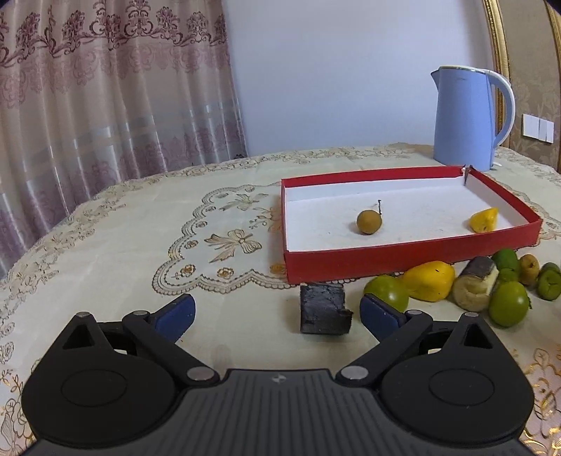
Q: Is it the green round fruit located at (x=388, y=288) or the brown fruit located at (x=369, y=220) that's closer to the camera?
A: the green round fruit
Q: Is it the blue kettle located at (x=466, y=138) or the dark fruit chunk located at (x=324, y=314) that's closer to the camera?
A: the dark fruit chunk
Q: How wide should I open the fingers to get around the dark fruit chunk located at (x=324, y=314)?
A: 2.9cm
